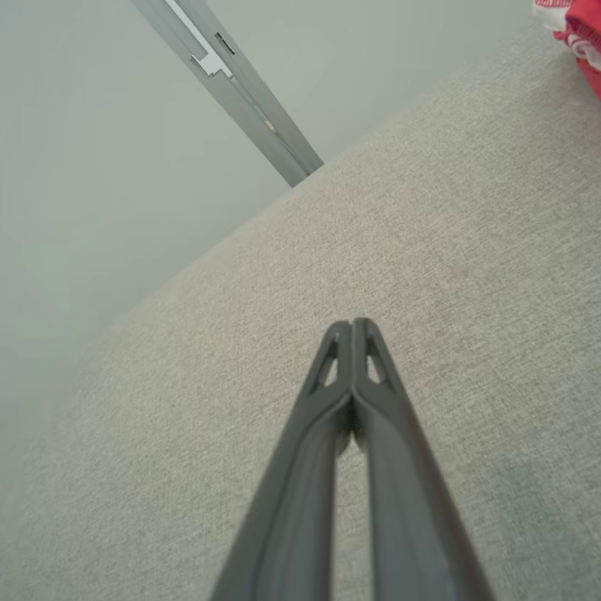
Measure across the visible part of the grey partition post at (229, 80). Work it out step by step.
Real size ≈ 7.6 cm
Edges: (212, 95), (249, 63)
Size in pixels = √((249 - 212)² + (95 - 63)²) = 49 px
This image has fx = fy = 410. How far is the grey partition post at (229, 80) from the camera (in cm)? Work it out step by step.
Distance from the camera = focal length · real size / size in pixels = 410 · 7.6 / 49 = 63.6 cm
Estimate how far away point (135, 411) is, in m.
0.313
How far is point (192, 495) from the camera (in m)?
0.225
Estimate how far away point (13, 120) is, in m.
0.620
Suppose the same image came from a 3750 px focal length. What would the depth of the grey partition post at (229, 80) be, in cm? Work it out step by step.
Distance from the camera = focal length · real size / size in pixels = 3750 · 7.6 / 49 = 581.6 cm
